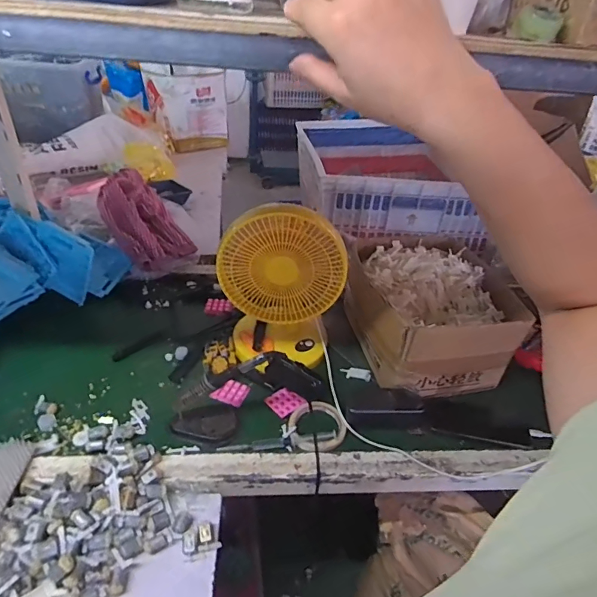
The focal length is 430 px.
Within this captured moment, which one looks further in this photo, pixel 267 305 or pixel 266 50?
pixel 267 305

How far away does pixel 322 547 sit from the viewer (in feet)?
3.961

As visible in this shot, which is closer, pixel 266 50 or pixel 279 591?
pixel 266 50

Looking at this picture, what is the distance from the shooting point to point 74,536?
1.778 ft

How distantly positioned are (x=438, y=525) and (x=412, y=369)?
385 mm

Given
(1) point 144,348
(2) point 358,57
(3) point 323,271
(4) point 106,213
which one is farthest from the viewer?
(4) point 106,213

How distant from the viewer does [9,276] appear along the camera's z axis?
826 mm

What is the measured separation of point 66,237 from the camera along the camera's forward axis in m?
0.917

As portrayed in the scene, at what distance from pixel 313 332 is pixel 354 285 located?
12.8 centimetres

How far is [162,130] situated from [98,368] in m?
1.293

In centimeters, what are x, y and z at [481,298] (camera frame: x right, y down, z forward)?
(35.4, -0.1, 83.5)

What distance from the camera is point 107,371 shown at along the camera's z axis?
0.815 metres

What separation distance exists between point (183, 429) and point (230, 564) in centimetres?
44.0

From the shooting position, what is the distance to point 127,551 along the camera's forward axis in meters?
0.559

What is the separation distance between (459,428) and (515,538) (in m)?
0.599

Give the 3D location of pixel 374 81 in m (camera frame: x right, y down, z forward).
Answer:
(0.048, -0.139, 0.275)

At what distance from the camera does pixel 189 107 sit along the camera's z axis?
1748mm

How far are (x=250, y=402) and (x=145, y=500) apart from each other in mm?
255

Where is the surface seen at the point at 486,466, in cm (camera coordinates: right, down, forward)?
(30.1, 26.9, 68.8)

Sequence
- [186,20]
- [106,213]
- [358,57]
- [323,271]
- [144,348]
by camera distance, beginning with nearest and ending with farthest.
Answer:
[358,57] → [186,20] → [323,271] → [144,348] → [106,213]

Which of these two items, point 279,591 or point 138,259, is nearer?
point 138,259

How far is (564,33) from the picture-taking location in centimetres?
35.5

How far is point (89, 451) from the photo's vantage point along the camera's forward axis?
66.4cm
